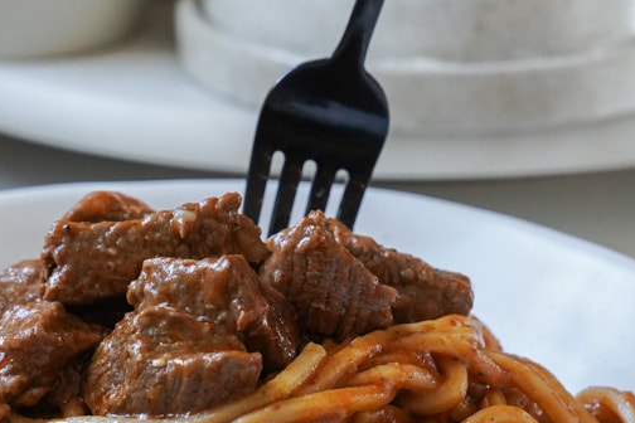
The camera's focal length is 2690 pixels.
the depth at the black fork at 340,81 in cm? 59.4 cm.
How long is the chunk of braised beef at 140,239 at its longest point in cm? 4.3 cm.
